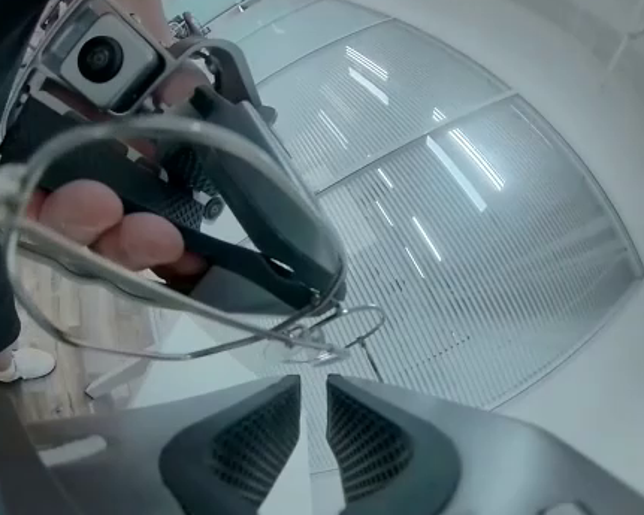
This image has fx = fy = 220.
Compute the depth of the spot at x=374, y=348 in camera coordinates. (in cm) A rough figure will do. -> 73 centimeters
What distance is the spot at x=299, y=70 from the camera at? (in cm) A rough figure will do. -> 121 centimeters
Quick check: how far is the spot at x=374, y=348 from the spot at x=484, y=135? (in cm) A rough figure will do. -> 100 centimeters
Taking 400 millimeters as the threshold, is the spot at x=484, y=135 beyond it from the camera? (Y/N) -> Y
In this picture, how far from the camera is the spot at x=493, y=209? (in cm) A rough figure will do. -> 73 centimeters
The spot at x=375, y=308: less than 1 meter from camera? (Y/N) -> Y
